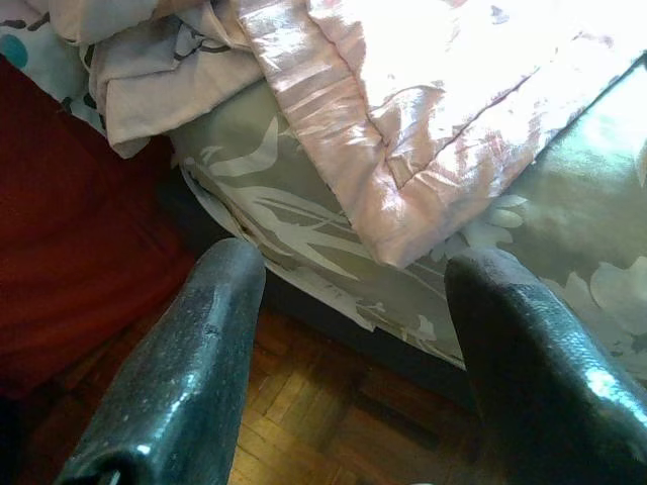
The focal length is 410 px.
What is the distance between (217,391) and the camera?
62 mm

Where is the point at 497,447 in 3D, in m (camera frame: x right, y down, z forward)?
(0.033, 0.039, 0.077)

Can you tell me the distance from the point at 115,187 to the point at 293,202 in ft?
1.022

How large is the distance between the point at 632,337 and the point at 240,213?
328 millimetres

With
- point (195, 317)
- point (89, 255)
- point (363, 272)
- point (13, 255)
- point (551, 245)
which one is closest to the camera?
point (195, 317)

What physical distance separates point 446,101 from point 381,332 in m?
0.281

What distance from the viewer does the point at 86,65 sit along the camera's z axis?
323 mm

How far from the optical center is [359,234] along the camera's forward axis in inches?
11.01

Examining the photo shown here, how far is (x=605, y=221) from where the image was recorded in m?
0.242

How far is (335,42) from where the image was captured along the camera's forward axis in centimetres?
28.4

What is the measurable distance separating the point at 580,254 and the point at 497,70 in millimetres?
130

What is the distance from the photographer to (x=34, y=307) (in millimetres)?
531

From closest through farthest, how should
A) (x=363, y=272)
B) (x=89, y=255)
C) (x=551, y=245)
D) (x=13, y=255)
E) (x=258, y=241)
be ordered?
(x=551, y=245)
(x=363, y=272)
(x=258, y=241)
(x=13, y=255)
(x=89, y=255)

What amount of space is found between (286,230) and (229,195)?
0.213ft

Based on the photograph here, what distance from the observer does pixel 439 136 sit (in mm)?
255

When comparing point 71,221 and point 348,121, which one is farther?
point 71,221

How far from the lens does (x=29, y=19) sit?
0.329m

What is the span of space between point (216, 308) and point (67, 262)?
1.850 ft

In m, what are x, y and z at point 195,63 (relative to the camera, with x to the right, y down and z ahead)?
(-0.102, -0.140, 0.316)

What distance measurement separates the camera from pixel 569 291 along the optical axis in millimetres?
263

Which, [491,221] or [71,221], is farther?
[71,221]

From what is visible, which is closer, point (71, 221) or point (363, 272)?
point (363, 272)

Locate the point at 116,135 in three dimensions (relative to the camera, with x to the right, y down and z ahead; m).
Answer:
(-0.167, -0.085, 0.324)
